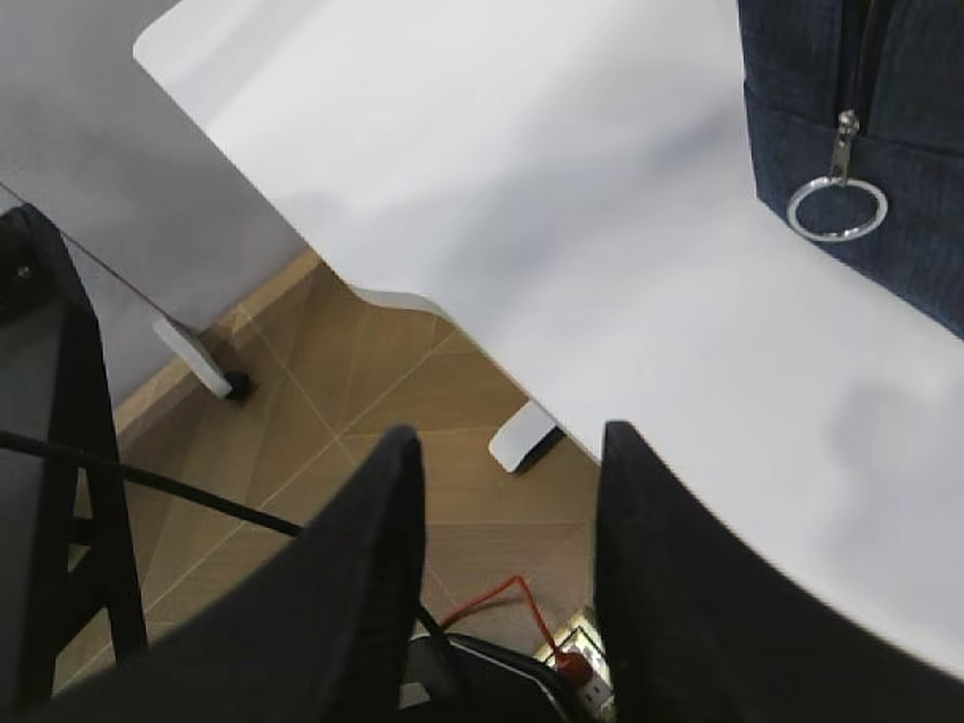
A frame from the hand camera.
| approach-axis distance from the gripper tips to the bag near (x=879, y=89) | 12.5 cm |
| Fingers up or down in cam image for the bag near (x=879, y=89) | up |
| the bag near (x=879, y=89) horizontal side vs hand | right |
